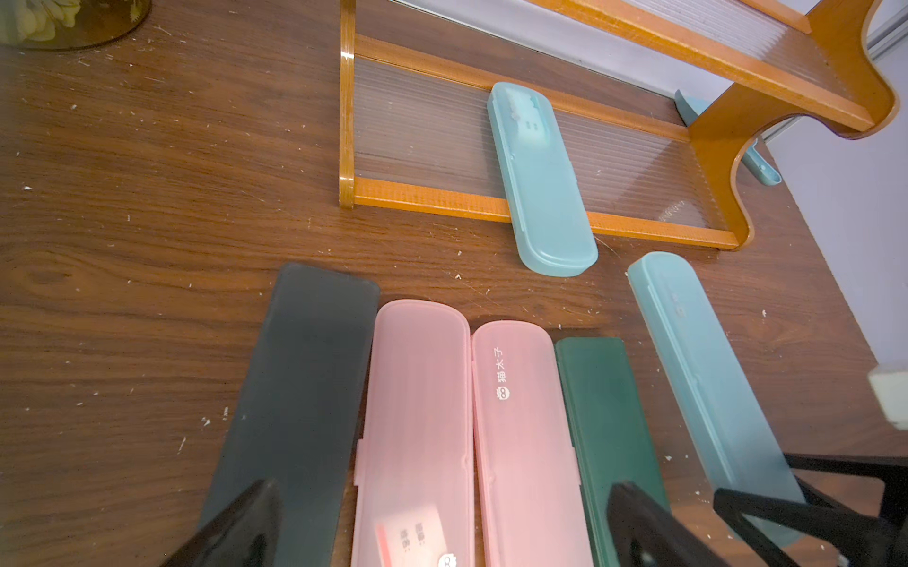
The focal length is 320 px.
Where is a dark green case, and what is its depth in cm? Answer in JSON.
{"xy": [610, 433], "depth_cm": 25.3}
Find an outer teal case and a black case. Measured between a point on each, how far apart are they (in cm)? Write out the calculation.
Outer teal case: at (742, 459), depth ≈ 23.0 cm
Black case: at (291, 433), depth ≈ 18.4 cm
Offset in the image plane ≈ 30.5 cm
Depth offset = 23.0 - 18.4 = 4.6 cm
Straight-line distance = √(offset in the image plane² + depth offset²) = √(30.5² + 4.6²) = 30.8 cm
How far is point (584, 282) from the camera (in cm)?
33.5
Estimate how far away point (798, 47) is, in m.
0.31
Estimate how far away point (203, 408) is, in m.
0.20
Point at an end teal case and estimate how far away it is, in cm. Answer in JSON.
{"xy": [553, 233], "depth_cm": 28.8}
